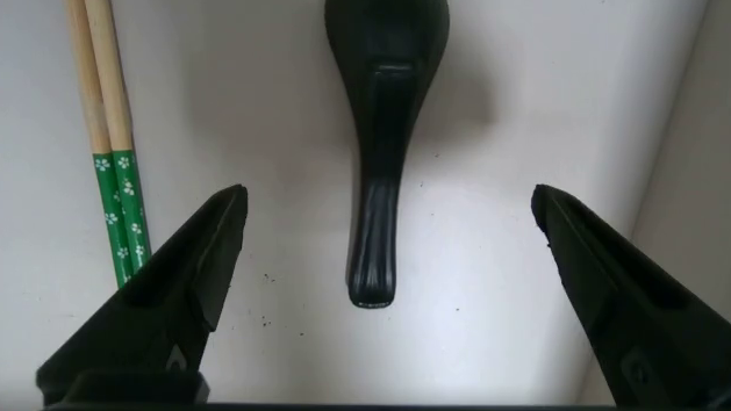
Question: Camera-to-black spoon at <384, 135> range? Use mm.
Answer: 153

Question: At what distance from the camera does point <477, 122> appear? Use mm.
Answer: 170

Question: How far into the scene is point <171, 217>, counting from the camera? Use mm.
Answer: 175

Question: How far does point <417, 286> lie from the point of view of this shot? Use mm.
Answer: 191

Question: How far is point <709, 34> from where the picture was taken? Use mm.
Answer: 157

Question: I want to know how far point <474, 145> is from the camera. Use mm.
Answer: 173

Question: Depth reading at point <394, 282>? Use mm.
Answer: 180

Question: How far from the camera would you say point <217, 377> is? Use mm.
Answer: 196

